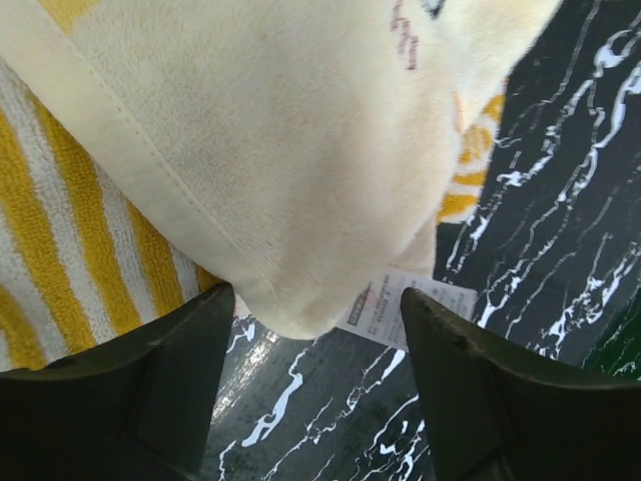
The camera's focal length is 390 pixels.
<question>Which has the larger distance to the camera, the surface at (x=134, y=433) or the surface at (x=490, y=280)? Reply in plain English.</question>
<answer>Farther: the surface at (x=490, y=280)</answer>
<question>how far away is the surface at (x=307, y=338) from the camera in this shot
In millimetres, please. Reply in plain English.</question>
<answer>Maybe 157 mm.</answer>
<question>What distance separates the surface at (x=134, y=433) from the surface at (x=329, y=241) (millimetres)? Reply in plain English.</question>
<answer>They're about 87 mm apart.</answer>
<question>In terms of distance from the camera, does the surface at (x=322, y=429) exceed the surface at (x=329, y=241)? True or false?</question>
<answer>true</answer>
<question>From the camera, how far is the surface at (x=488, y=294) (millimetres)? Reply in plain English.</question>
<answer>276 mm.</answer>
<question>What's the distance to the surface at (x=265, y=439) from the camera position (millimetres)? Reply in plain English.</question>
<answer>About 228 mm from the camera.</answer>
